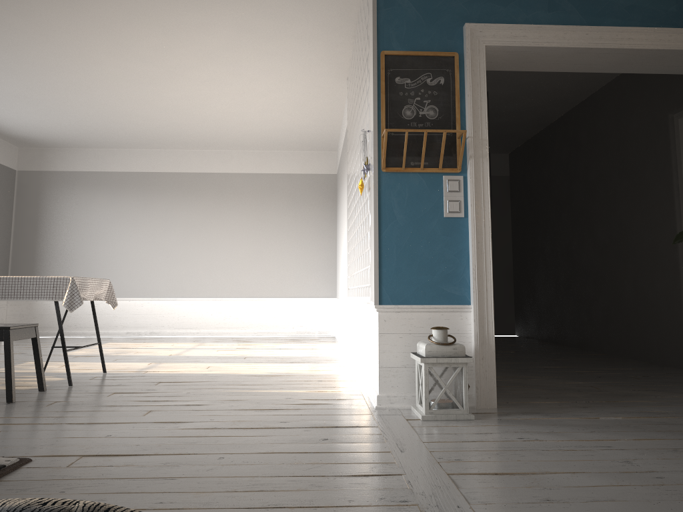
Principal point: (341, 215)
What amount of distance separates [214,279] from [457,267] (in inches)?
255

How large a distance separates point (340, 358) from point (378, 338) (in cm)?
273

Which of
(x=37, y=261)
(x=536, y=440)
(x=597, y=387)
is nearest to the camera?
(x=536, y=440)

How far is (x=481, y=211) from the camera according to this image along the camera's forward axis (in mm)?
3590

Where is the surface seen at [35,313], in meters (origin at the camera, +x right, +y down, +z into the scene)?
(-4.78, 1.52, 9.20)

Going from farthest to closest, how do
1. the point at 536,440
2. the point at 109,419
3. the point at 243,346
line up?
the point at 243,346, the point at 109,419, the point at 536,440

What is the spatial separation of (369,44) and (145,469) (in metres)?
2.84

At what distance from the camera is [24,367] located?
211 inches

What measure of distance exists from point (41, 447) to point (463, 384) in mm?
2046

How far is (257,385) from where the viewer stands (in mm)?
4323

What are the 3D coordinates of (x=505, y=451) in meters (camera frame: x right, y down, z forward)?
(0.70, 1.00, 2.50)

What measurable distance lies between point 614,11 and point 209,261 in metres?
7.13

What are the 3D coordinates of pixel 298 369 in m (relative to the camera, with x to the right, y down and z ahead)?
(-0.38, 1.36, 5.23)

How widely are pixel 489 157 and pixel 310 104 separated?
4.02 meters

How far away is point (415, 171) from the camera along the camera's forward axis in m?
3.62

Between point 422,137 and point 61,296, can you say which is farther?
point 61,296

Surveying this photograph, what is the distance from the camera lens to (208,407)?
11.3 ft

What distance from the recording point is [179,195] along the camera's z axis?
31.3 feet

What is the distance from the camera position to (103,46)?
5620 mm

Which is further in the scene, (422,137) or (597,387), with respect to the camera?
(597,387)

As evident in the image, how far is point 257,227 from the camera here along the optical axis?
9.55 meters

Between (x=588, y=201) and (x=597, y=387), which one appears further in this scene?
(x=588, y=201)

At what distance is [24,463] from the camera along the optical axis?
230 cm
